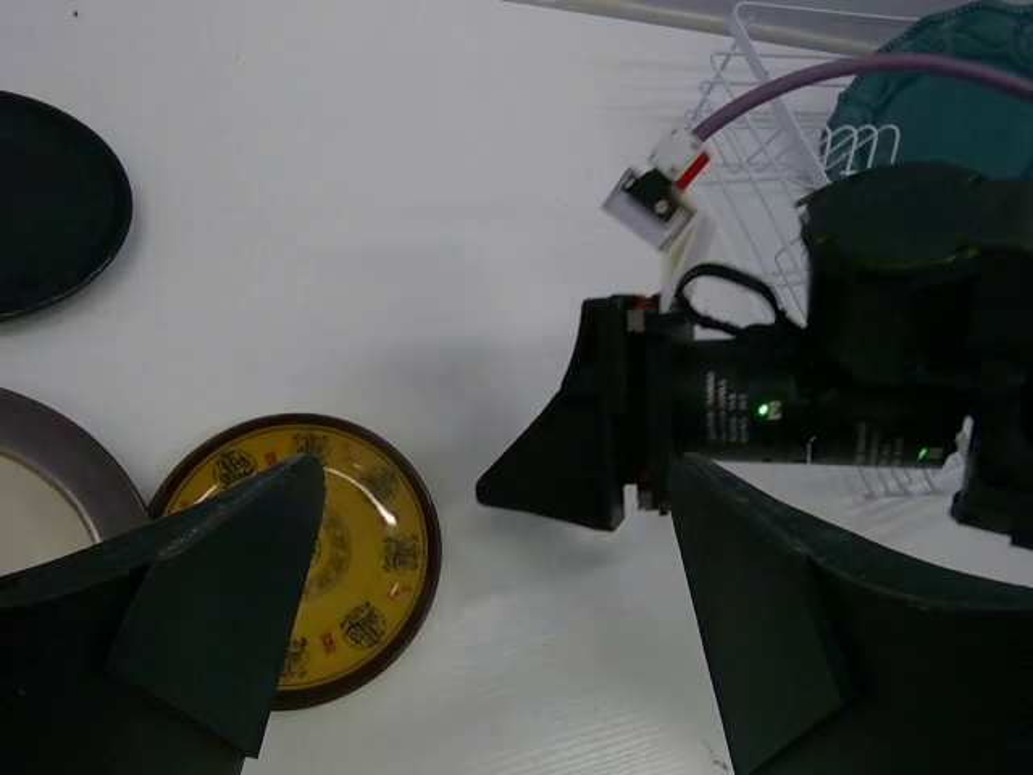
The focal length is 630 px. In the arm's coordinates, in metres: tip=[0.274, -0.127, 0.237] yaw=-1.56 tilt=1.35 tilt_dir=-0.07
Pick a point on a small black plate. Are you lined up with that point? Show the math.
Small black plate: pixel (66, 197)
Spot straight below the gripper: (380, 596)
Error right in the image ≈ -0.195 m
Error up in the image ≈ 0.204 m
Image right, in the arm's axes = (cos(yaw), sin(yaw)) = (cos(-1.56), sin(-1.56)) = (0.011, -1.000)
Image up, in the arm's axes = (-sin(yaw), cos(yaw)) = (1.000, 0.011)
Move = error right × image right + error up × image up = -0.195 × (0.011, -1.000) + 0.204 × (1.000, 0.011) = (0.202, 0.197) m
New position = tip + move = (0.274, -0.127) + (0.202, 0.197) = (0.476, 0.070) m
Length of the move = √(0.202² + 0.197²) = 0.282 m
Lined up (within 0.02 m)? 0.282 ≥ 0.02, so no
